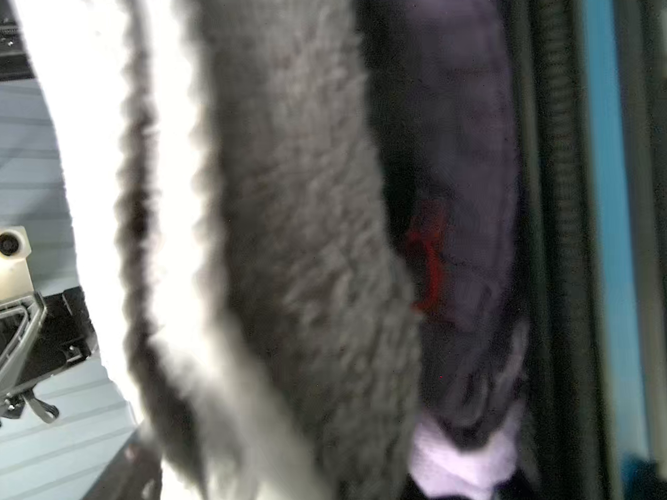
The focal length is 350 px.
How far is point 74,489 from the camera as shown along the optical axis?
636 mm

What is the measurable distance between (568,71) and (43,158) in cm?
79.8

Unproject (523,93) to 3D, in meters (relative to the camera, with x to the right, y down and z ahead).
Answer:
(0.032, -0.026, 0.070)

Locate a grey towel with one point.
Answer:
(287, 204)

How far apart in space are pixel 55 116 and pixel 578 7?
100 mm

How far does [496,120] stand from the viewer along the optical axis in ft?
0.246

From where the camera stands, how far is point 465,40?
72 mm

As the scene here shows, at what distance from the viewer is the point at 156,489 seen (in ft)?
0.235

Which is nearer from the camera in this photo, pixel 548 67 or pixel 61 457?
pixel 548 67

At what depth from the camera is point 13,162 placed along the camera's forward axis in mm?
537

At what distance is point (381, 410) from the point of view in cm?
7.7

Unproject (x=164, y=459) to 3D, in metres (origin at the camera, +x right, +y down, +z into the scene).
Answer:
(-0.036, 0.042, 0.069)

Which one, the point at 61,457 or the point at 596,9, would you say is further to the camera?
the point at 61,457

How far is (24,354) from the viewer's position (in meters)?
0.226

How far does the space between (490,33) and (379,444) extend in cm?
7.8

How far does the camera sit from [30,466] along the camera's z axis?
0.580 meters
